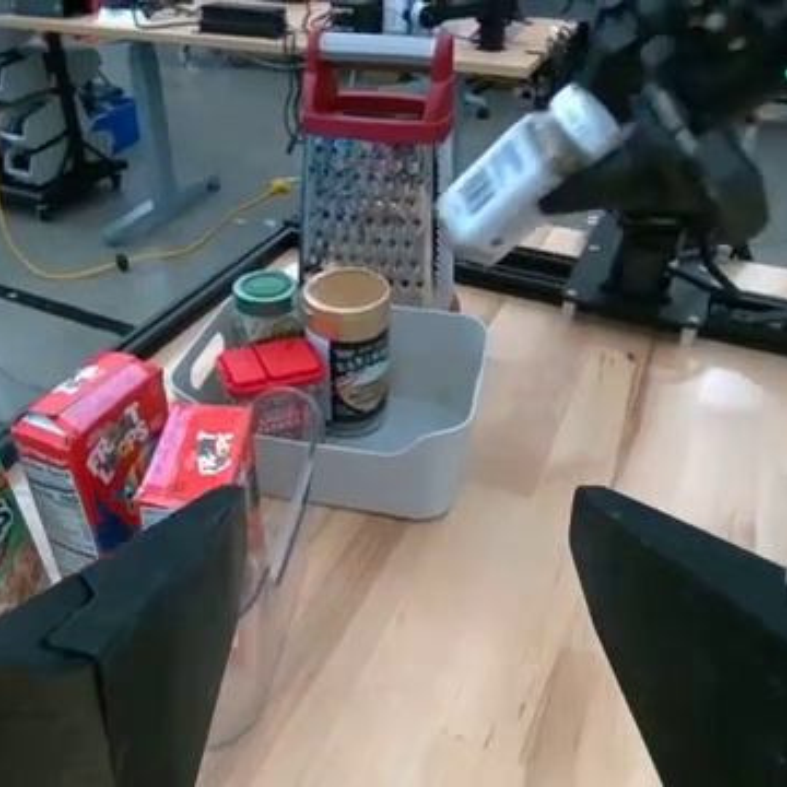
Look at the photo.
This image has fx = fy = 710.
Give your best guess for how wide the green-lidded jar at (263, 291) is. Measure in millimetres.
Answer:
42 mm wide.
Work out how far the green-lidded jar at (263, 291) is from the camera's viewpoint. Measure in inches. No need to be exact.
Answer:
I'd estimate 19 in.
